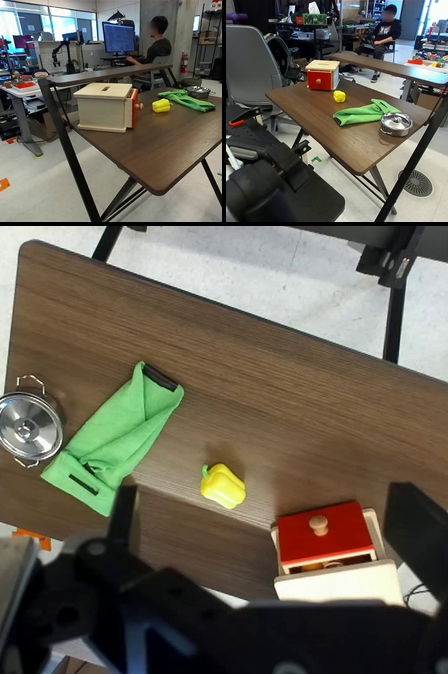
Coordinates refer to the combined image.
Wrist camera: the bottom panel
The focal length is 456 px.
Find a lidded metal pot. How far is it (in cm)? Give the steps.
Location: (26, 424)
Endpoints: (4, 395), (57, 450)
Size in pixels = √((57 − 4)² + (450 − 395)²) = 76 px
Real size ≈ 9.9 cm
Depth = focal length × real size / size in pixels = 456 × 9.9 / 76 = 59.4 cm
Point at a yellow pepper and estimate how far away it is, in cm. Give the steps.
Location: (223, 485)
Endpoints: (202, 475), (246, 497)
Size in pixels = √((246 − 202)² + (497 − 475)²) = 49 px
Real size ≈ 6.9 cm
Depth = focal length × real size / size in pixels = 456 × 6.9 / 49 = 64.2 cm
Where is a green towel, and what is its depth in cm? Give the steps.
Location: (118, 431)
Endpoints: (89, 418), (145, 454)
Size in pixels = √((145 − 89)² + (454 − 418)²) = 67 px
Real size ≈ 9.0 cm
Depth = focal length × real size / size in pixels = 456 × 9.0 / 67 = 61.3 cm
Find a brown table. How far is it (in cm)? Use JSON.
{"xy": [286, 381], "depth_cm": 56.2}
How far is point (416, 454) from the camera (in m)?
0.587
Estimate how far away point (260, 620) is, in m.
0.082
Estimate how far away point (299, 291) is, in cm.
120.5
